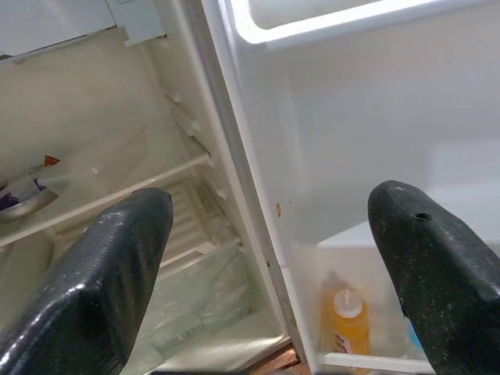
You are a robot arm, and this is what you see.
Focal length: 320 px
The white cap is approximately 37 millimeters in width.
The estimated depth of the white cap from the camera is 418 millimeters.
